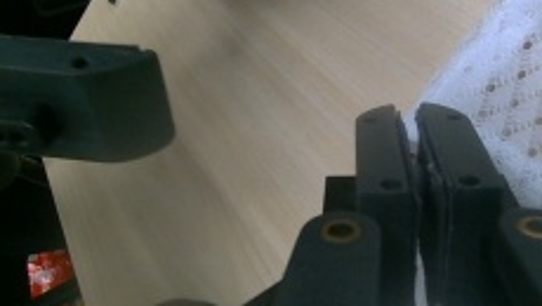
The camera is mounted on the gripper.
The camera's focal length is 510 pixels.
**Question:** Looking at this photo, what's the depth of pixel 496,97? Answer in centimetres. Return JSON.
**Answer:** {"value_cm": 12}

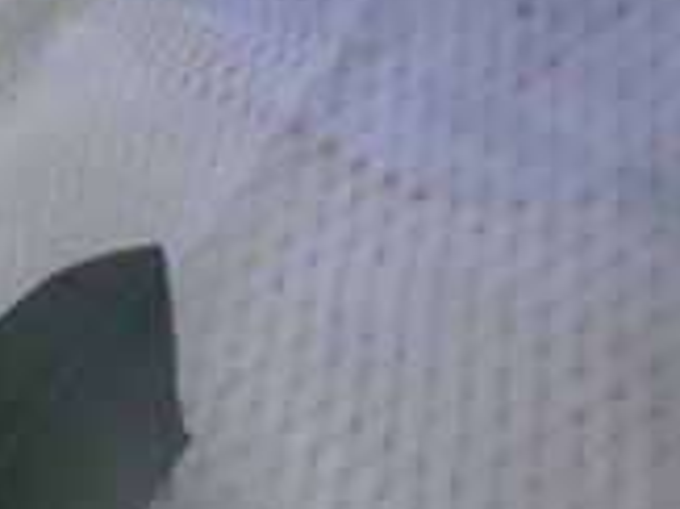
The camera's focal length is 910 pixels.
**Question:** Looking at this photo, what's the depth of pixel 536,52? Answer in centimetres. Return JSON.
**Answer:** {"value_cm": 18}

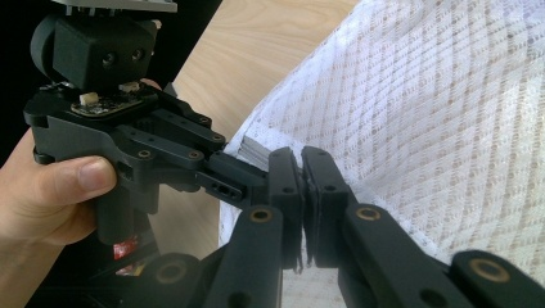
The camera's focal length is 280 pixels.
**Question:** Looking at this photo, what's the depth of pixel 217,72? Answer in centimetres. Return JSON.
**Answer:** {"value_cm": 32}

